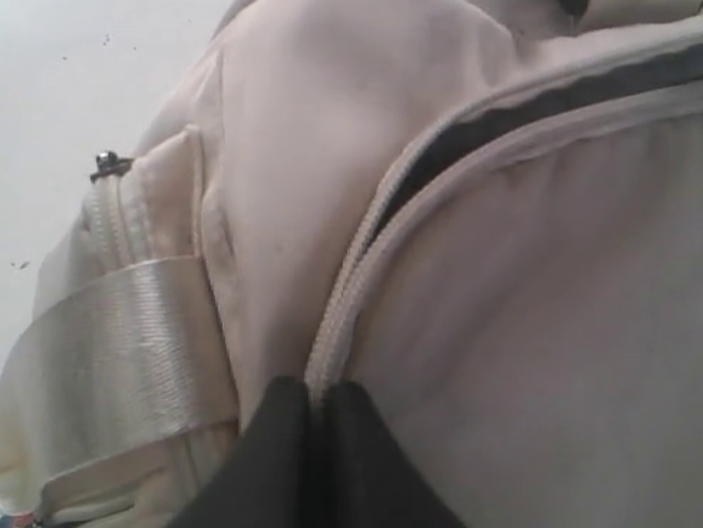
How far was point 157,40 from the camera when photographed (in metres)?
0.40

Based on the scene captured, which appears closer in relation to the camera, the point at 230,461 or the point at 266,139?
the point at 230,461

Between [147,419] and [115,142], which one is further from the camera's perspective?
[115,142]

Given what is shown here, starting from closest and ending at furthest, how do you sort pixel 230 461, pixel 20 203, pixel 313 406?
pixel 230 461 < pixel 313 406 < pixel 20 203

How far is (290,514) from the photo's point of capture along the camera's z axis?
0.268 feet

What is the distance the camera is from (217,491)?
0.08 meters

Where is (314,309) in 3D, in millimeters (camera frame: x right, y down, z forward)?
(-7, 9, 136)

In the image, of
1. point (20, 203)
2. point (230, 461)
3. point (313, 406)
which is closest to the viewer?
point (230, 461)

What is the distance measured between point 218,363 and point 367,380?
31 mm

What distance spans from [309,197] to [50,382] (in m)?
0.07

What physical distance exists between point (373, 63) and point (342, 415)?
8.6cm

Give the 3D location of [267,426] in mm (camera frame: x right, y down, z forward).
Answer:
(-12, 23, 98)

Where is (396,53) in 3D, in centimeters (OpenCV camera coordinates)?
(1.0, -4.8, 16.0)

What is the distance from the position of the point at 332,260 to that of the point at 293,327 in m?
0.01

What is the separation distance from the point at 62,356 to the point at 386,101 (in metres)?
0.09

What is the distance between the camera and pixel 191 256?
0.15m

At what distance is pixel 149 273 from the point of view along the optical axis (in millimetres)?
148

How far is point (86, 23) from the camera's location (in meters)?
0.40

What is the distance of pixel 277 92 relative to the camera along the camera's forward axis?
6.00 inches

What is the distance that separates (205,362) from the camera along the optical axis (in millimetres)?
144

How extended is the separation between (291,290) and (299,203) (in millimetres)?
18

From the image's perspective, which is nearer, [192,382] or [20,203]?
[192,382]

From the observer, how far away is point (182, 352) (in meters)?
0.14
